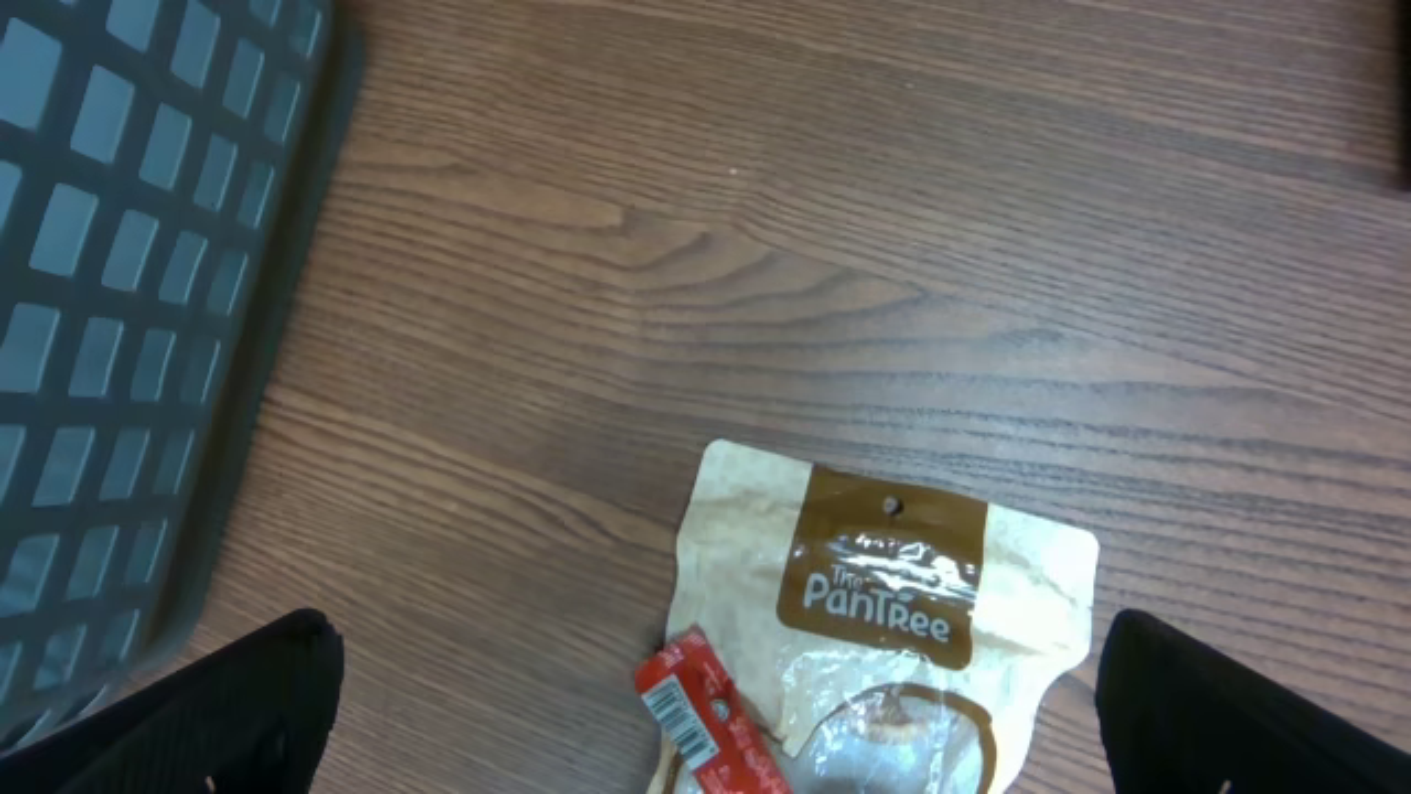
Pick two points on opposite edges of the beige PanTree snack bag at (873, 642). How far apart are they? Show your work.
Physical size: about 14.5 cm
Edges: (676, 598), (1050, 683)
Apparent size = sqrt((1050 - 676)^2 + (683 - 598)^2) = 384 px
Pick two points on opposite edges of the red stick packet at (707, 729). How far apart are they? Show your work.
Physical size: about 2.9 cm
Edges: (677, 748), (743, 708)
Apparent size = sqrt((743 - 677)^2 + (748 - 708)^2) = 77 px
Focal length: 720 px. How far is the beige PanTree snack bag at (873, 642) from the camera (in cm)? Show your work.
Depth = focal length * physical size / apparent size = 720 * 14.5 / 384 = 27.2 cm
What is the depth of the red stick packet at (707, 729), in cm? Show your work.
Depth = focal length * physical size / apparent size = 720 * 2.9 / 77 = 27.1 cm
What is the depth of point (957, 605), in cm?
26.5
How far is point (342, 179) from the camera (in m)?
0.337
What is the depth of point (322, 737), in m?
0.091
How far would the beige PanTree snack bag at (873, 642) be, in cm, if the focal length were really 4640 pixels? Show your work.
Depth = focal length * physical size / apparent size = 4640 * 14.5 / 384 = 175.2 cm
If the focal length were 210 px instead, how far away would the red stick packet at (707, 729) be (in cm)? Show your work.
Depth = focal length * physical size / apparent size = 210 * 2.9 / 77 = 7.9 cm
